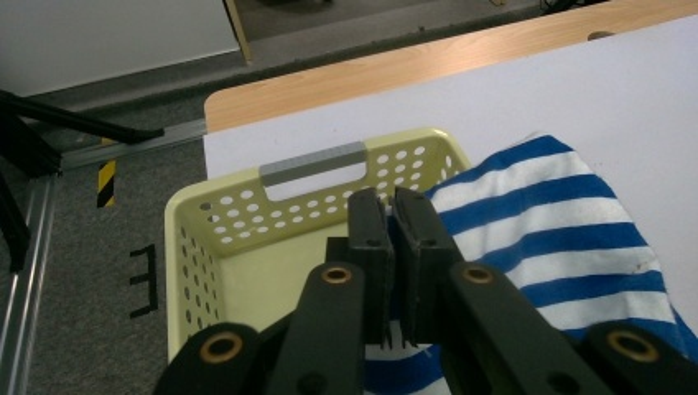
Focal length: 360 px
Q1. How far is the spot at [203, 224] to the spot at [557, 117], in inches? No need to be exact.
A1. 15 in

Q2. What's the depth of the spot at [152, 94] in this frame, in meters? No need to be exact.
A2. 1.31 m

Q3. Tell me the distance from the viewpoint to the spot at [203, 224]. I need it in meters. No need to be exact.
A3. 0.27 m

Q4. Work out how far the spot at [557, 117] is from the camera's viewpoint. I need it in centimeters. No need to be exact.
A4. 39 cm

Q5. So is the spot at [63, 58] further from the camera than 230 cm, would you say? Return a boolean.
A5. false

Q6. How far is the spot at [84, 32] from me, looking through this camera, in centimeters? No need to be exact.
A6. 114 cm

